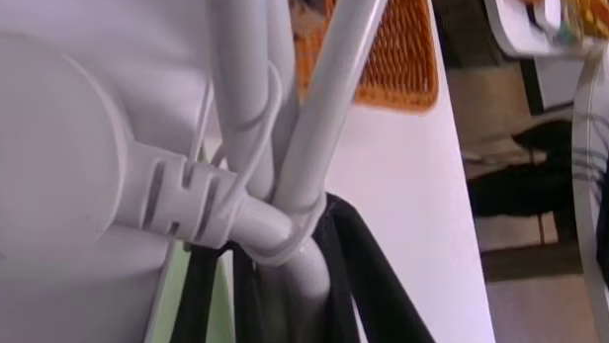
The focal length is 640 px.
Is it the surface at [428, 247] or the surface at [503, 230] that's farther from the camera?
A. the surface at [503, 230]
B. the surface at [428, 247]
A
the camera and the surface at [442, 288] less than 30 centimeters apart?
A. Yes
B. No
B
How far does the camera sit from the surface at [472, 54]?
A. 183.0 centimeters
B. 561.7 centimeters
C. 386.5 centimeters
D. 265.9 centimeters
A
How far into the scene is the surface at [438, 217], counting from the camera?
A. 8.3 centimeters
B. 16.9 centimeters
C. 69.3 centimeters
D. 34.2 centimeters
C
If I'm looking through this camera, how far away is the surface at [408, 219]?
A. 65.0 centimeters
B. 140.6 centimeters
A
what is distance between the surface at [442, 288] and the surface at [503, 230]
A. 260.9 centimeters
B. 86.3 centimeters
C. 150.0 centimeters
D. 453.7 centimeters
C
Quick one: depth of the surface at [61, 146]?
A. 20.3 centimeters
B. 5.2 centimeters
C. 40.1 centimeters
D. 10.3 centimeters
D
